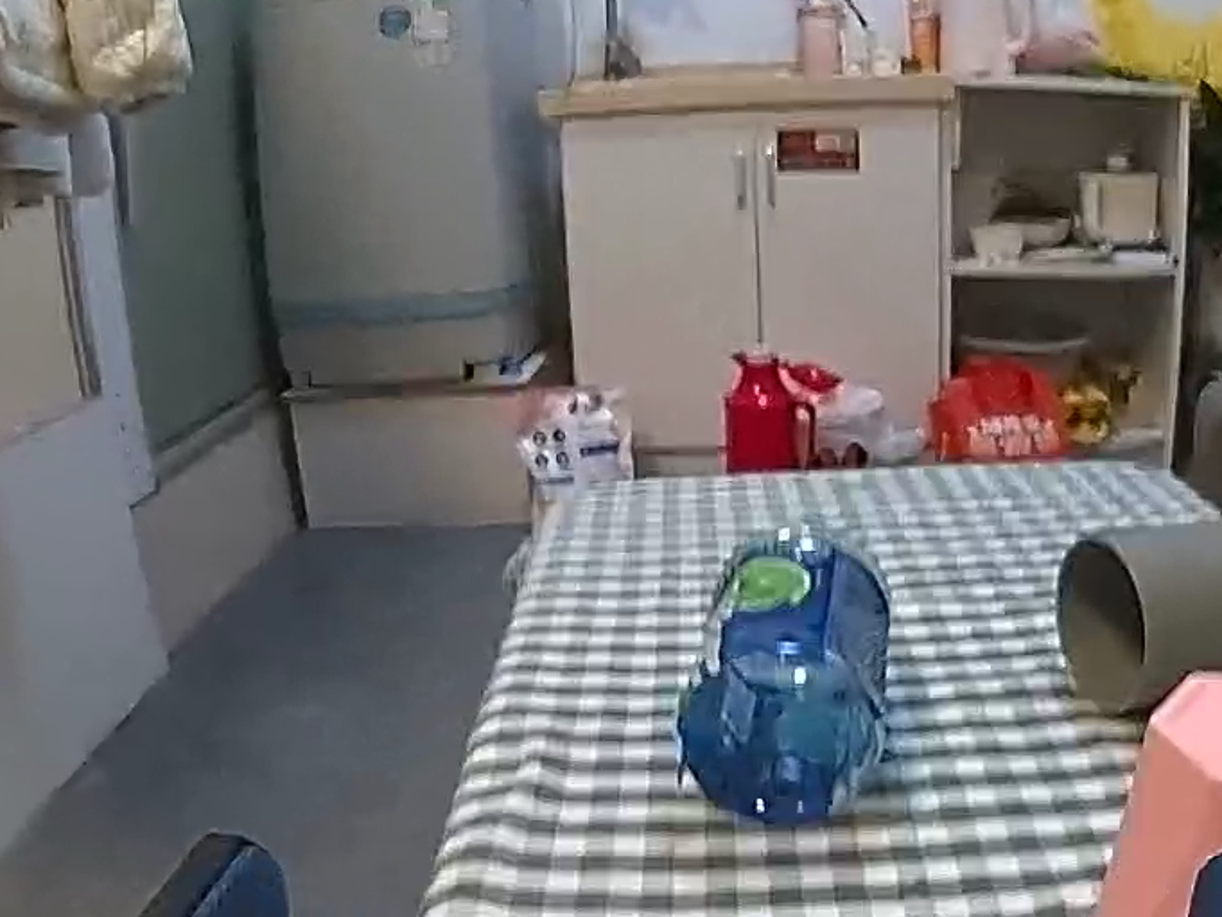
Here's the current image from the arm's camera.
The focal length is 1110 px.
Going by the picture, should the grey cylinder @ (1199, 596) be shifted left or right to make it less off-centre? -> Left.
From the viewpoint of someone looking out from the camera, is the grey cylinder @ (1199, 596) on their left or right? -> Right.
